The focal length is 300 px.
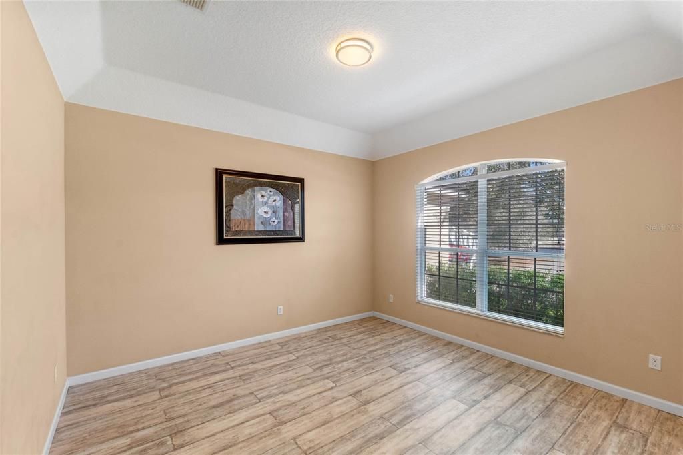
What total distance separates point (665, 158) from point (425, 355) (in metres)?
2.72

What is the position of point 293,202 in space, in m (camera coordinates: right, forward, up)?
(-0.64, 4.06, 0.33)

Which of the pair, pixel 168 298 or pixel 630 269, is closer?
pixel 630 269

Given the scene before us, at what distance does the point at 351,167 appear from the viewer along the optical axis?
4.73m

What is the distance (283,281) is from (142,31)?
2.89 metres

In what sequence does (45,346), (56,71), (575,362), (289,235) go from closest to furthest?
(45,346) < (56,71) < (575,362) < (289,235)

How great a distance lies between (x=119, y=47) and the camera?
7.97ft

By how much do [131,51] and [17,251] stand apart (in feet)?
6.10

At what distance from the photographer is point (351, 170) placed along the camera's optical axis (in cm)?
472

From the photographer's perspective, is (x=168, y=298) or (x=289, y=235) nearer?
(x=168, y=298)

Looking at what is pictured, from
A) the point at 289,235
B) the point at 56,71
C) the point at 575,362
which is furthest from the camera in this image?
the point at 289,235

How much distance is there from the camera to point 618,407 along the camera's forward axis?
239cm

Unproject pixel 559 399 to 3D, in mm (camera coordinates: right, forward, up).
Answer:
(1796, 2506, -1416)

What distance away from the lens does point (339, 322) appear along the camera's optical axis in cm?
454

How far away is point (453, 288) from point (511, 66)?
2551mm

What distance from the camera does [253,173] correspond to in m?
3.71

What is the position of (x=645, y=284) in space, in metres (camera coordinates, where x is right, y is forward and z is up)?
(2.45, 2.45, -0.46)

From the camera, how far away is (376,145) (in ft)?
15.7

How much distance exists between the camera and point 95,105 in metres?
2.81

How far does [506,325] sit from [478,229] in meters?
1.11

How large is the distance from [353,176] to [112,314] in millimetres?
3418

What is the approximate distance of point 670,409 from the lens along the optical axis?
7.54ft

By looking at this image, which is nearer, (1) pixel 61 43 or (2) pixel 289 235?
(1) pixel 61 43
